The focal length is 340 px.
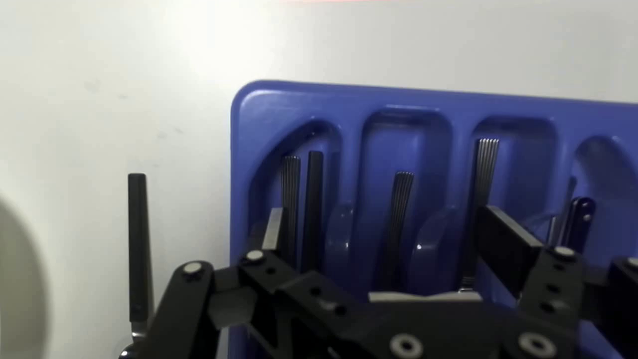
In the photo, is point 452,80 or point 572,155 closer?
point 572,155

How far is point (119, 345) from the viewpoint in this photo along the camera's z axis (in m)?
0.271

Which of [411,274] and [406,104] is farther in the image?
[411,274]

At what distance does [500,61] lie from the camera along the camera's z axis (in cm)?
24.9

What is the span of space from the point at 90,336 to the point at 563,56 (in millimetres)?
417

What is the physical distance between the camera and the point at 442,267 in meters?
0.268

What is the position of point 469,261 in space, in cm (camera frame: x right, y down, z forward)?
(12.1, 6.4, 26.5)

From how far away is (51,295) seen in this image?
10.29 inches

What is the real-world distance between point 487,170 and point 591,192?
0.093 metres

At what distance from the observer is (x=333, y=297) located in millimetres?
88

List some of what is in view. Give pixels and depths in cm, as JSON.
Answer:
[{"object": "smooth black handle", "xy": [313, 195], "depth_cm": 24.9}, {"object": "ribbed handle", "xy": [290, 184], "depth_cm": 25.0}]

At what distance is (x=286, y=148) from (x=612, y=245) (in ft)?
0.878

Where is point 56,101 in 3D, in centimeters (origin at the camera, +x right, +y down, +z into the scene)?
(-18.0, -5.4, 23.9)

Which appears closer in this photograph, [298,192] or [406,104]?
[406,104]

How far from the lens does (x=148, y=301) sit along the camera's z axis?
260mm

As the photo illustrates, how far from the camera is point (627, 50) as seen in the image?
0.826 ft

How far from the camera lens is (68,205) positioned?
0.823 ft

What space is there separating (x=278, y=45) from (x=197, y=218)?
0.458ft
